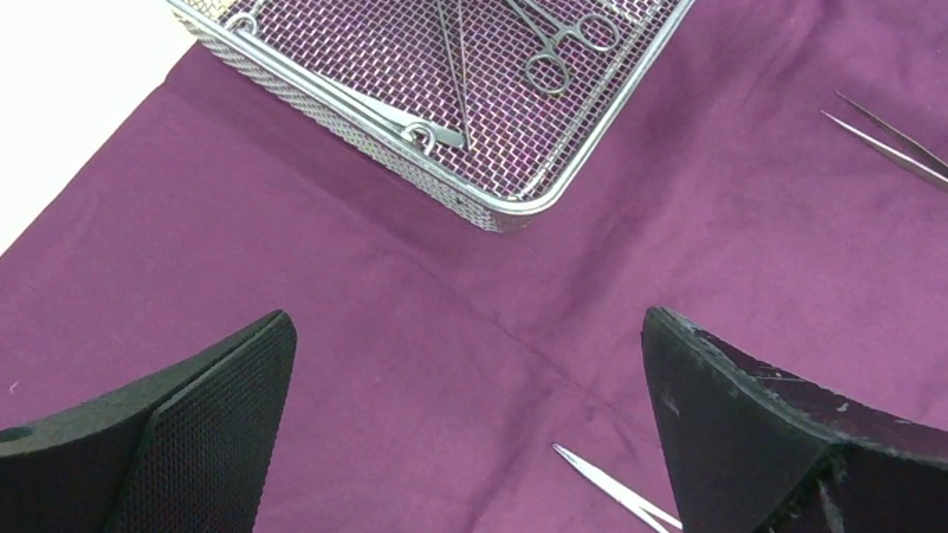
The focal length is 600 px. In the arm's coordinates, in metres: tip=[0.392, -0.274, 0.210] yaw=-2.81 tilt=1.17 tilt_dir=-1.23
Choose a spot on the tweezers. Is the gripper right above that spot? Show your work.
Tweezers: at (934, 168)
Where the gripper would land: (473, 382)
Gap right in the picture ≈ 0.281 m
Gap up in the picture ≈ 0.126 m
Picture right, in the arm's axes = (cos(yaw), sin(yaw)) = (cos(-2.81), sin(-2.81)) = (-0.946, -0.326)
Picture up, in the arm's axes = (-sin(yaw), cos(yaw)) = (0.326, -0.946)
Move = gap right × picture right + gap up × picture up = 0.281 × (-0.946, -0.326) + 0.126 × (0.326, -0.946) = (-0.225, -0.211) m
Goal = tip + move = (0.392, -0.274) + (-0.225, -0.211) = (0.167, -0.485) m
Length of the move = √((-0.225)² + (-0.211)²) = 0.308 m
Lined up (within 0.02 m)? 0.308 ≥ 0.02, so no
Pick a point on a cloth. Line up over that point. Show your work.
Cloth: at (733, 217)
Where the gripper would land: (473, 382)
Gap right in the picture ≈ 0.153 m
Gap up in the picture ≈ 0.095 m
Picture right, in the arm's axes = (cos(yaw), sin(yaw)) = (cos(-2.81), sin(-2.81)) = (-0.946, -0.326)
Picture up, in the arm's axes = (-sin(yaw), cos(yaw)) = (0.326, -0.946)
Move = gap right × picture right + gap up × picture up = 0.153 × (-0.946, -0.326) + 0.095 × (0.326, -0.946) = (-0.114, -0.140) m
Goal = tip + move = (0.392, -0.274) + (-0.114, -0.140) = (0.278, -0.414) m
Length of the move = √((-0.114)² + (-0.140)²) = 0.181 m
Lined up to begin with (within 0.02 m)? 0.181 ≥ 0.02, so no
